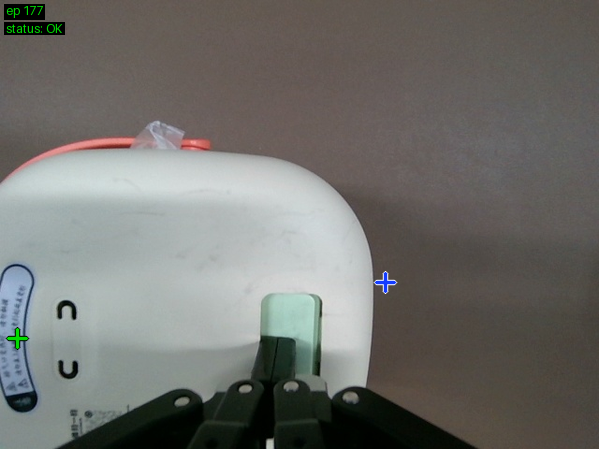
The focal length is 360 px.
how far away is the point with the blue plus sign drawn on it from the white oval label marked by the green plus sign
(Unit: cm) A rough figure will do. 27
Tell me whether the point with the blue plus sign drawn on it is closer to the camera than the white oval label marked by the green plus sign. no
